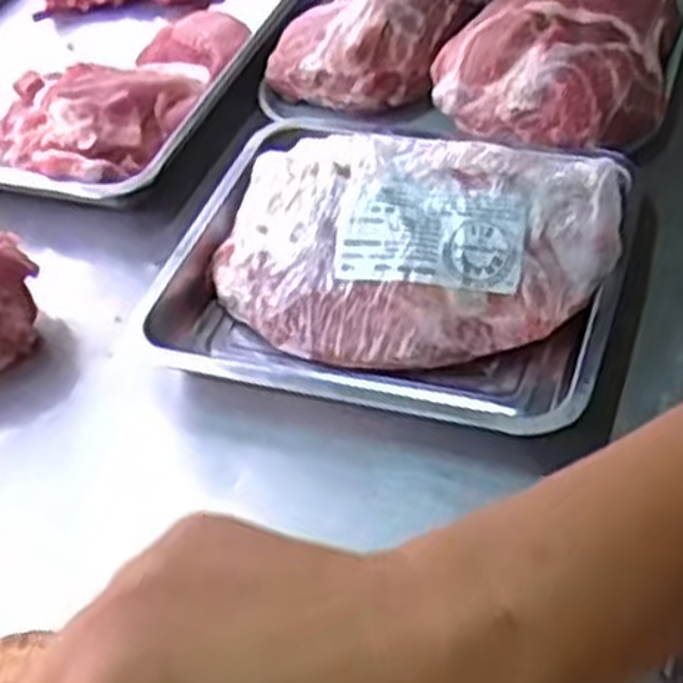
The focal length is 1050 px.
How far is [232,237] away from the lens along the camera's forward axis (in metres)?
0.733

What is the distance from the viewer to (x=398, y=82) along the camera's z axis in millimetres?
833

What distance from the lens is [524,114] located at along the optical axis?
75.7 cm

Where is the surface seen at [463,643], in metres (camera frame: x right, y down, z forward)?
(0.028, 0.069, 0.247)

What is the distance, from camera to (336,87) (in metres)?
0.850

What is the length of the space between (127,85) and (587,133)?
38.1 cm

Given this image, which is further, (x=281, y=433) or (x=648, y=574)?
(x=281, y=433)

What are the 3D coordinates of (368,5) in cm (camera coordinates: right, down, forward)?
(2.2, -27.3, 83.4)

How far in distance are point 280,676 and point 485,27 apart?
24.86 inches

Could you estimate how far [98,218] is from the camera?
0.873 metres

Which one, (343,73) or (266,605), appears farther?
(343,73)

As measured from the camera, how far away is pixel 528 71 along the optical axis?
2.457 feet

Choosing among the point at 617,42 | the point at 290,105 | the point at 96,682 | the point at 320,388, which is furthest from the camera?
the point at 290,105

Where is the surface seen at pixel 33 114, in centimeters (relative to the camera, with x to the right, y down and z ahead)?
(-25.4, -18.8, 87.4)

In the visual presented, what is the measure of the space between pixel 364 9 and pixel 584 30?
17.9cm

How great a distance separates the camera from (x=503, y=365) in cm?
67.7

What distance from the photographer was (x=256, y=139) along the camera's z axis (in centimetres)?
81.0

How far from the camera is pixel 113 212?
0.867 metres

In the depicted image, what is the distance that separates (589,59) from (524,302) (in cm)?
21.6

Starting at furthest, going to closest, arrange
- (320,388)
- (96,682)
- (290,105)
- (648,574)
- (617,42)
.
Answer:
(290,105)
(617,42)
(320,388)
(648,574)
(96,682)

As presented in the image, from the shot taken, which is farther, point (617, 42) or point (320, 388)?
point (617, 42)

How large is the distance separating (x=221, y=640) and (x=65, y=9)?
96.0 cm

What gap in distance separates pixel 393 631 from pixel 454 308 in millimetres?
427
